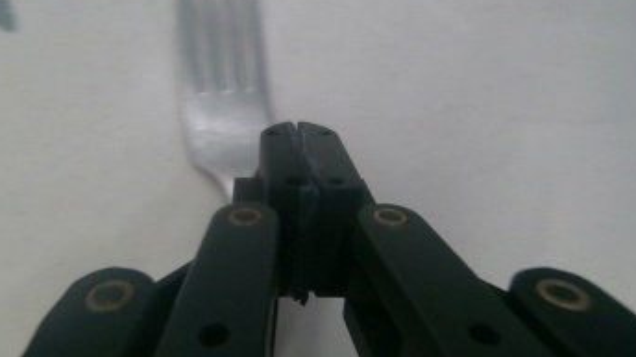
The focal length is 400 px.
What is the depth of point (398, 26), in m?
0.119
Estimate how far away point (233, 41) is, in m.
0.111
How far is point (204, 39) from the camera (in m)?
0.110
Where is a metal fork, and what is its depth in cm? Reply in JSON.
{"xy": [222, 89], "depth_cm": 10.9}
